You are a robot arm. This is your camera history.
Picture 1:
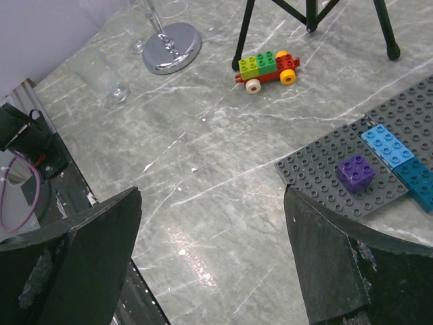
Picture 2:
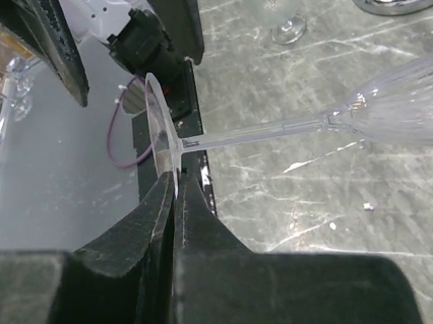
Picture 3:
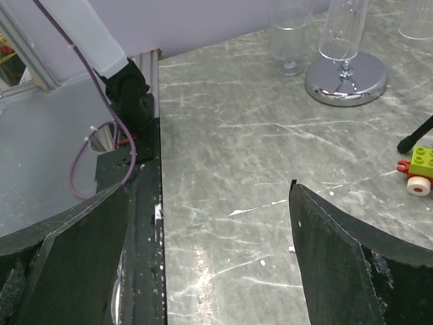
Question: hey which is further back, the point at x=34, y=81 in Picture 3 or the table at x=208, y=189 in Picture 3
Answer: point at x=34, y=81 in Picture 3

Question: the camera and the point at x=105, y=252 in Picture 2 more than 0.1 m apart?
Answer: No

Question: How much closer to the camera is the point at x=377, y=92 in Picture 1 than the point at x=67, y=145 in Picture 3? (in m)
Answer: 0.266

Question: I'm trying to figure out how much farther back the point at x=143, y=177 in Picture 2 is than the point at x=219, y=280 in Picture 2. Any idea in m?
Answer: 0.577

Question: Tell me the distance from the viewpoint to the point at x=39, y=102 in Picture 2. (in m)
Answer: 0.877

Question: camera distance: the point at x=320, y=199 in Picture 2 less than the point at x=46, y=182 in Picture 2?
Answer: Yes

